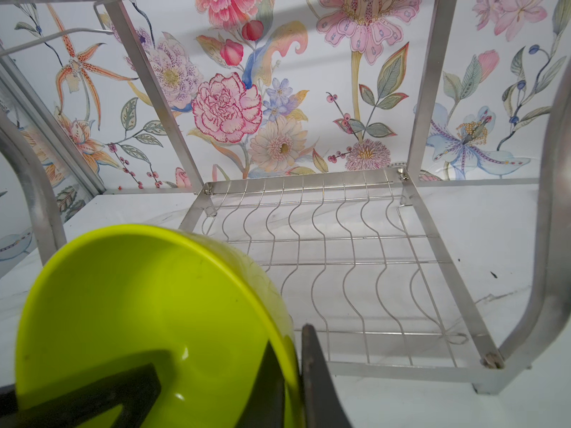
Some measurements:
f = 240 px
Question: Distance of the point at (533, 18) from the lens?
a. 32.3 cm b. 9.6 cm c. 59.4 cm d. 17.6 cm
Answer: a

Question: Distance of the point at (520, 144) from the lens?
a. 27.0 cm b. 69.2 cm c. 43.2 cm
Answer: c

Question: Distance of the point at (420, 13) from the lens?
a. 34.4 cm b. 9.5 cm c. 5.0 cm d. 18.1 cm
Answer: a

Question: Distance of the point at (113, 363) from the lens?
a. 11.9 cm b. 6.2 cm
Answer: a

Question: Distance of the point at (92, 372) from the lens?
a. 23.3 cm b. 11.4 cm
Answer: b

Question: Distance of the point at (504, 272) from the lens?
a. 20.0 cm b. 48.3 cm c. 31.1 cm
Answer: c

